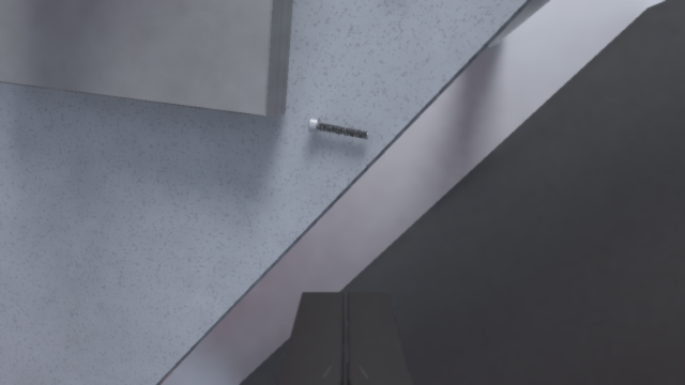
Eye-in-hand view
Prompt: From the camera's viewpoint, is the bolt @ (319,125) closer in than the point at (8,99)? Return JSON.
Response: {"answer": true}

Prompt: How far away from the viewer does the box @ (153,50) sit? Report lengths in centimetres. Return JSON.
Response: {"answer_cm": 21.4}

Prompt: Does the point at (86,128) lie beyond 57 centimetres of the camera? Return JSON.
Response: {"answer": false}

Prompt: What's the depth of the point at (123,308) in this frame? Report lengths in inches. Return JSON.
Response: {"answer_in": 11.7}

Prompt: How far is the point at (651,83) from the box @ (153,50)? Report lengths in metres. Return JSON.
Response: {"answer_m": 0.678}

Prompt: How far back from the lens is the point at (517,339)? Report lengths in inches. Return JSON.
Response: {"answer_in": 15.2}

